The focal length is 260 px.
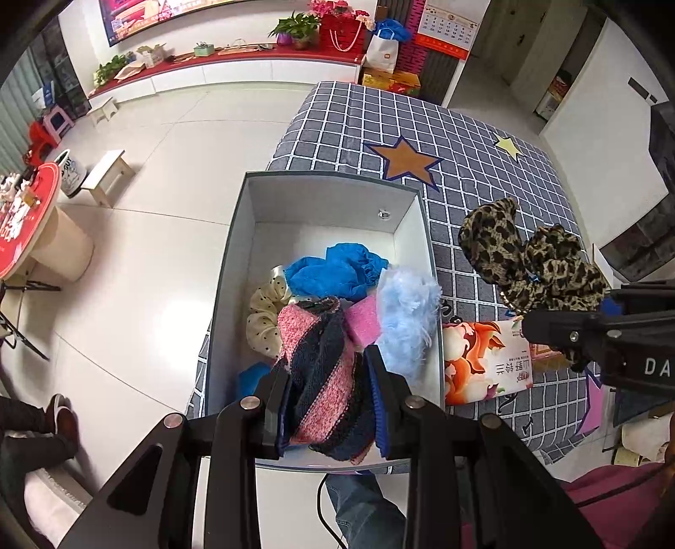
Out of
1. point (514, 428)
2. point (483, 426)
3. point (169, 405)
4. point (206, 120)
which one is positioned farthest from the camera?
point (206, 120)

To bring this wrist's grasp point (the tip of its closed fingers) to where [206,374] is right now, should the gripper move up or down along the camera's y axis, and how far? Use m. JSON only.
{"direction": "down", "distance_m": 0.035}

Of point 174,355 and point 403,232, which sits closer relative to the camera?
point 403,232

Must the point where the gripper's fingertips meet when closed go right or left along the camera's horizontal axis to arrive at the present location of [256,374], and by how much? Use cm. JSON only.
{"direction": "left", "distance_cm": 7.8}

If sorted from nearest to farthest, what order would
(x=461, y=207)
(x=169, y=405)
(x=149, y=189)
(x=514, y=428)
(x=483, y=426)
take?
(x=483, y=426), (x=514, y=428), (x=461, y=207), (x=169, y=405), (x=149, y=189)

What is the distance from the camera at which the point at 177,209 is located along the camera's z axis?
1.021 m

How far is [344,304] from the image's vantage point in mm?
259

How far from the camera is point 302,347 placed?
0.324ft

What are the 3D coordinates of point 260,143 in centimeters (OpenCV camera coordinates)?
(-38.1, -78.0, 121.1)

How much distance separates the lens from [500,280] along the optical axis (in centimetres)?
12.1

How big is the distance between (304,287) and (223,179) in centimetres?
110.7

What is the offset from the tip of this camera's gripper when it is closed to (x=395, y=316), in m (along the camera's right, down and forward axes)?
(0.056, -0.011, 0.086)

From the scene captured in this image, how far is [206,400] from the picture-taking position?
0.582 ft

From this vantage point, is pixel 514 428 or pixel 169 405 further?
pixel 169 405

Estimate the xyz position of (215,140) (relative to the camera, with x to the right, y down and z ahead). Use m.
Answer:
(-0.659, -0.842, 1.204)

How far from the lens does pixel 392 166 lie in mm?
425

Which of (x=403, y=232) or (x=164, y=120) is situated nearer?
(x=403, y=232)

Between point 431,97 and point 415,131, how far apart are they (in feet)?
5.330

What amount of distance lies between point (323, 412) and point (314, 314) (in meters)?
0.049

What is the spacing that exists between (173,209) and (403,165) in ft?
3.491

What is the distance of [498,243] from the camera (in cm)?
11.5

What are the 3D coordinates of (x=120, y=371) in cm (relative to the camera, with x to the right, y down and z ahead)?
(-83.8, 33.3, 74.1)

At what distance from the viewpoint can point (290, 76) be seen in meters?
1.328

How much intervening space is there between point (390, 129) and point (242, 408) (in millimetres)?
573

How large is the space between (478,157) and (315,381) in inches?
24.51

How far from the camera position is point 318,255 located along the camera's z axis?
0.343m

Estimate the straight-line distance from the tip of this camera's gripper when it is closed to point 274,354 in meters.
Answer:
0.146
